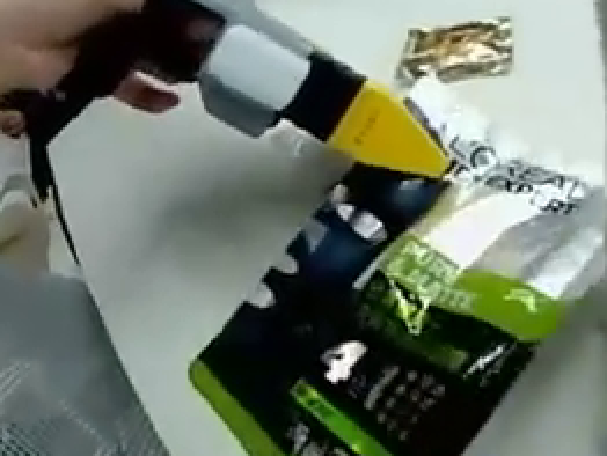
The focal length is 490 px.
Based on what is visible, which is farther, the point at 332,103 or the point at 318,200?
the point at 318,200

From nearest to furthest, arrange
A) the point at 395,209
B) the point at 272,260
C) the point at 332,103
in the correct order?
the point at 332,103 → the point at 395,209 → the point at 272,260

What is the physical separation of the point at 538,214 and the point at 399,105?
0.204 feet

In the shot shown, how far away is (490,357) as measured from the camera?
128 millimetres

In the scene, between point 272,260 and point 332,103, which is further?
point 272,260

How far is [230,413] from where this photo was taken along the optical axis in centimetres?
16.7

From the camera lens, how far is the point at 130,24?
6.68 inches

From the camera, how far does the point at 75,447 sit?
209 mm

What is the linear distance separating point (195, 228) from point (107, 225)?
0.291 ft

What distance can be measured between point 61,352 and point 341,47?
0.838 feet

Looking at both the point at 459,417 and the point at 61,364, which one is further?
the point at 61,364

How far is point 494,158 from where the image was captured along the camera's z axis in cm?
18.2

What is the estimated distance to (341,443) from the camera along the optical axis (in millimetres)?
137

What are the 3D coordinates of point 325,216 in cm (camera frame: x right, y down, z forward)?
(0.9, -0.5, 19.7)

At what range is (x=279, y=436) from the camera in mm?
151

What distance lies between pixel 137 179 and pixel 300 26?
170 mm

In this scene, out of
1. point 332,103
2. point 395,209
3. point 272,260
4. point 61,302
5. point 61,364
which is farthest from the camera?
point 61,302

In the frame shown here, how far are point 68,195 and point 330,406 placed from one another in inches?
12.24

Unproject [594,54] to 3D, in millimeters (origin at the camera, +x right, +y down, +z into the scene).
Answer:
(140, -91, 202)

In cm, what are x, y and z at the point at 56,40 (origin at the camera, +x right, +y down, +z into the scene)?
(-10.3, -7.5, 16.9)

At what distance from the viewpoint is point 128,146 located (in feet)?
1.192

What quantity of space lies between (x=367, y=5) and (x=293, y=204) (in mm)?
200

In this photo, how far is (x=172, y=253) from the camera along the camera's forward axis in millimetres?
246
